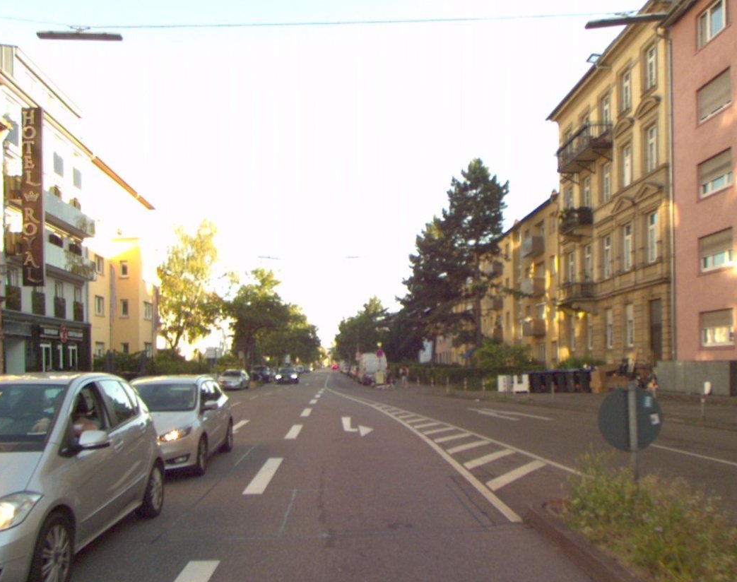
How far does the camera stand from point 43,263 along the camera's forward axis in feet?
99.8

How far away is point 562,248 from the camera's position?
40964 mm

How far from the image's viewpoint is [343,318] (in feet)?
255

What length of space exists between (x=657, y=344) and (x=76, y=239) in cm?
3286

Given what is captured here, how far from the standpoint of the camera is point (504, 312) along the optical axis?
5396cm

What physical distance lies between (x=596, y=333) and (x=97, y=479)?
1324 inches

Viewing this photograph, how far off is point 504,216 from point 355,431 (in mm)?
32381

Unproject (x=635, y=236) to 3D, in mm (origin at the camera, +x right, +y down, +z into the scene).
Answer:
(12185, -2315, 30659)

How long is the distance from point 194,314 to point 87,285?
13439 mm

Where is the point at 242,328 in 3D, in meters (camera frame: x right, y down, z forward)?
(-10.10, 3.08, 50.58)

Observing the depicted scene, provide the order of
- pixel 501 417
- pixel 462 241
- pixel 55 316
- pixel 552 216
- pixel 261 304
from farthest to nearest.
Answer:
pixel 261 304, pixel 462 241, pixel 552 216, pixel 55 316, pixel 501 417

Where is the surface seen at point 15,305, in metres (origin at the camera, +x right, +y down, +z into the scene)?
(-17.45, 0.80, 31.13)

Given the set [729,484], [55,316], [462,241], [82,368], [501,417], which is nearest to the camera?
[729,484]

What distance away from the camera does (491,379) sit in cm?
3675

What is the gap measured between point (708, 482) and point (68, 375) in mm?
30894

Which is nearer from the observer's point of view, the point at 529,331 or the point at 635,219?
the point at 635,219

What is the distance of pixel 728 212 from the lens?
24049 mm

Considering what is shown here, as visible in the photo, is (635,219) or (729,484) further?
(635,219)

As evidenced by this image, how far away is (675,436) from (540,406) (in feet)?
31.8

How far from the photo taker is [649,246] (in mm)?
29694

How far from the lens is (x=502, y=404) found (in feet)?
86.5

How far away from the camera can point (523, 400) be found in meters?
26.8

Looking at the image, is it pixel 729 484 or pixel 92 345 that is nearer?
pixel 729 484
